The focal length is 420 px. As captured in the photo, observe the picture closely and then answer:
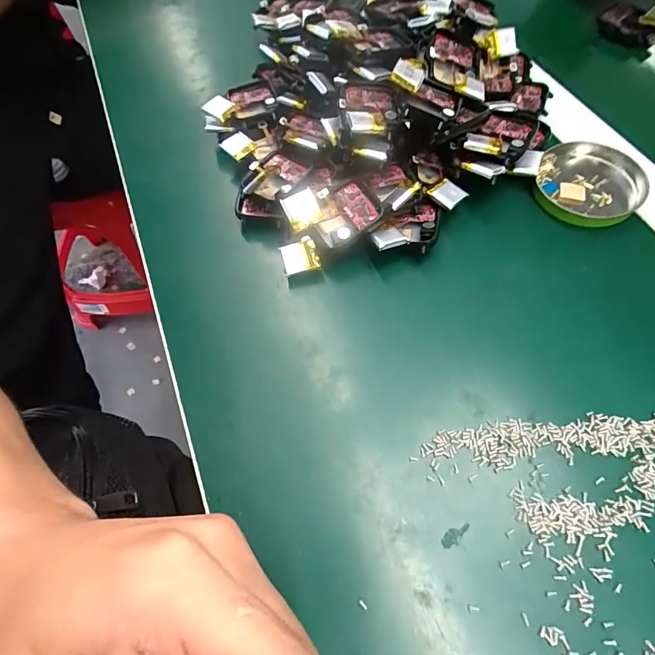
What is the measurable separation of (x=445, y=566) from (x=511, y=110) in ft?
0.931

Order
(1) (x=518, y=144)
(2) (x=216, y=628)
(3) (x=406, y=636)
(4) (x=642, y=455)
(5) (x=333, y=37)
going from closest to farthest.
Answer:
1. (2) (x=216, y=628)
2. (3) (x=406, y=636)
3. (4) (x=642, y=455)
4. (1) (x=518, y=144)
5. (5) (x=333, y=37)

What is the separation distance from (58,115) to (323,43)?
1.662 feet

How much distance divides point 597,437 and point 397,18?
31.5 cm

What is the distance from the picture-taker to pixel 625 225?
26.0 centimetres

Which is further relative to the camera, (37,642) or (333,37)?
(333,37)

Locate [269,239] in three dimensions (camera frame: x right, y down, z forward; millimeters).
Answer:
(-38, -58, 278)

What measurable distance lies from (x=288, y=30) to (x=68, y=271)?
40.25 inches

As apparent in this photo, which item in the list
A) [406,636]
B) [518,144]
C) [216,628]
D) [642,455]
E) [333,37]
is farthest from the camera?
[333,37]

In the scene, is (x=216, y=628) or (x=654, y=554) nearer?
(x=216, y=628)

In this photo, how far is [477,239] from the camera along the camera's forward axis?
0.260m

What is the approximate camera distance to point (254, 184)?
0.830 feet

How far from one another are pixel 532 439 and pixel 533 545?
1.81 inches

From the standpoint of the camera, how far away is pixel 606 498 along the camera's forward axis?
0.621ft

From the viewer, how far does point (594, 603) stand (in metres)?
0.172

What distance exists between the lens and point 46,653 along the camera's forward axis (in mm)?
102

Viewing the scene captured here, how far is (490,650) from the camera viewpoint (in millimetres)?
168

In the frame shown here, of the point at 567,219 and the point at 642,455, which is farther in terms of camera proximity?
the point at 567,219

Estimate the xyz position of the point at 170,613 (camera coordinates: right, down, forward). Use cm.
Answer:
(-3.8, 6.9, 10.1)

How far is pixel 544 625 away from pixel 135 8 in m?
0.584

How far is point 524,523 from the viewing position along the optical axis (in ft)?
0.613

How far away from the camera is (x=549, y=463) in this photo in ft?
0.649

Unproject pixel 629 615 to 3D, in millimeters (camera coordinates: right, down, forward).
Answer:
(121, 116, 169)
